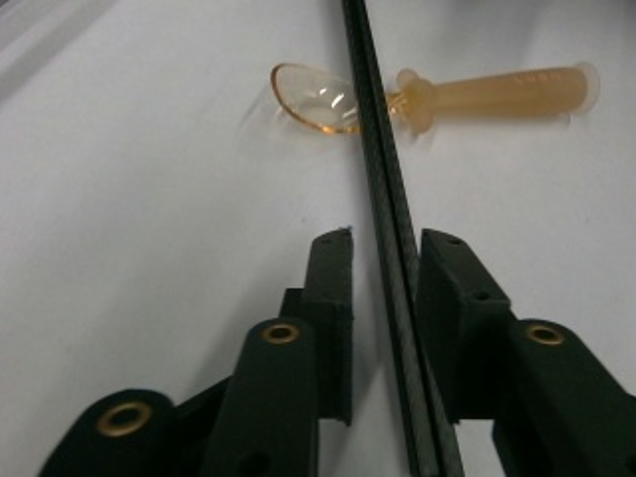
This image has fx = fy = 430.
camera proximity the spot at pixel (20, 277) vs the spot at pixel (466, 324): the spot at pixel (466, 324)
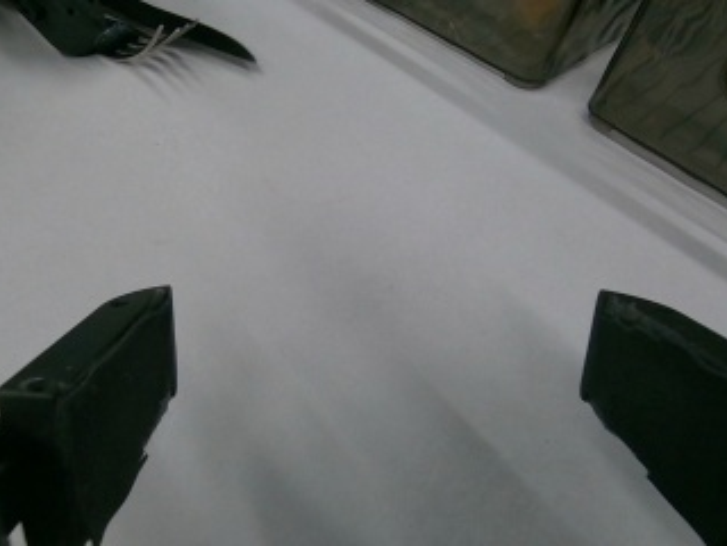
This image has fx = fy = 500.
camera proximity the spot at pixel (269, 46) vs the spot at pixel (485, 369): the spot at pixel (485, 369)
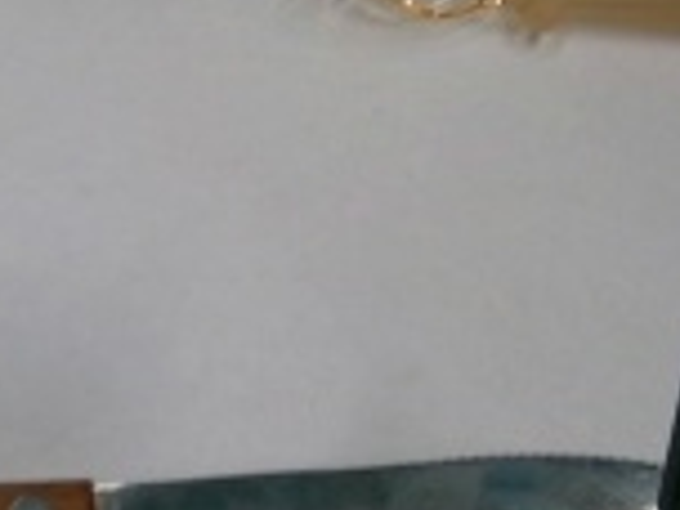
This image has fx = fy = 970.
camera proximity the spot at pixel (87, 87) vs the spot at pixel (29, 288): the spot at pixel (29, 288)
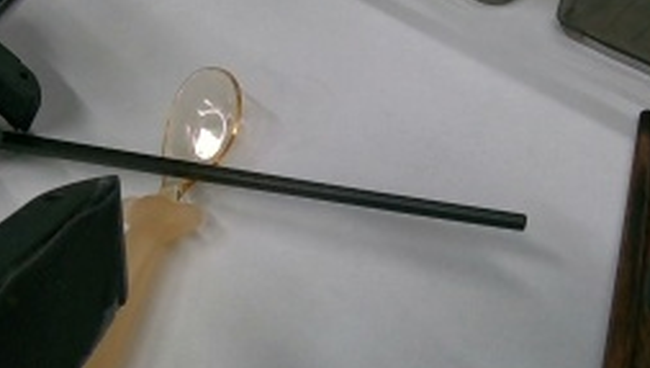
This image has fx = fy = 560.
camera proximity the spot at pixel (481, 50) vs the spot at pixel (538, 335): the spot at pixel (538, 335)
